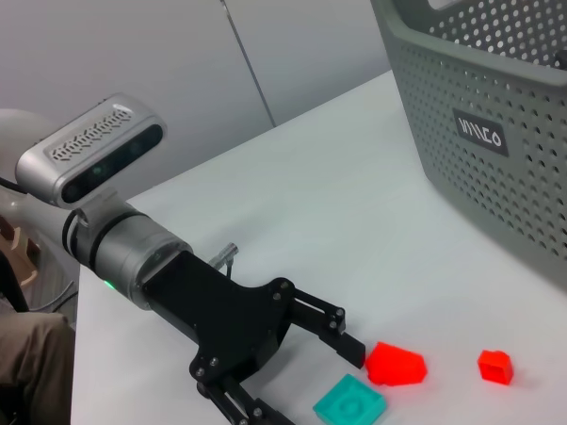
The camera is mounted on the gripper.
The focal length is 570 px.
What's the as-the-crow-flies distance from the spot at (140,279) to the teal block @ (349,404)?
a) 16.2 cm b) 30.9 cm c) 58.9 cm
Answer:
a) 16.2 cm
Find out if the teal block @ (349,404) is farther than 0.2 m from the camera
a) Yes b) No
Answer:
a) Yes
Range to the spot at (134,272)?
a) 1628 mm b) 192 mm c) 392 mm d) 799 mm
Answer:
c) 392 mm
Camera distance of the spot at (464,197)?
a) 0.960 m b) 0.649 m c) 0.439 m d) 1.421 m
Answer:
c) 0.439 m
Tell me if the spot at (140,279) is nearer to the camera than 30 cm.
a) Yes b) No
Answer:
b) No
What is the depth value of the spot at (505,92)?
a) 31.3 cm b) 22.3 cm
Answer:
a) 31.3 cm
